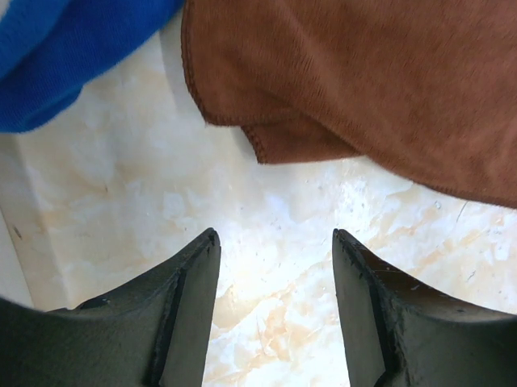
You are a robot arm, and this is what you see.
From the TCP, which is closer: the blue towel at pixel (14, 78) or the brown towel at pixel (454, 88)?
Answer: the blue towel
